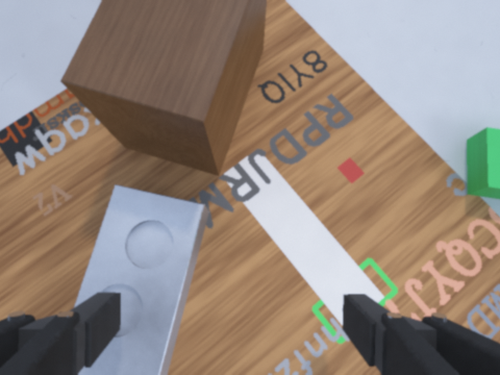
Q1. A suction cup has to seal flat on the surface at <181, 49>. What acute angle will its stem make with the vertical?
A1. 0 degrees

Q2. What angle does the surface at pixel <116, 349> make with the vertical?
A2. 90 degrees

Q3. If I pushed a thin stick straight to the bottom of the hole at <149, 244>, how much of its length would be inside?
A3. 0.3 centimeters

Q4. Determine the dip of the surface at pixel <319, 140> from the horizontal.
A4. 0 degrees

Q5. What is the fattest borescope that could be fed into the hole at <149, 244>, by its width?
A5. 2.4 centimeters

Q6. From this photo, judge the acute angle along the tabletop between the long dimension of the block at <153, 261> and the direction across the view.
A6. 77 degrees

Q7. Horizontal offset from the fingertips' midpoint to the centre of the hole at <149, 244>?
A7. 5.2 centimeters

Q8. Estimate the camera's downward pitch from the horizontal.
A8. 75 degrees

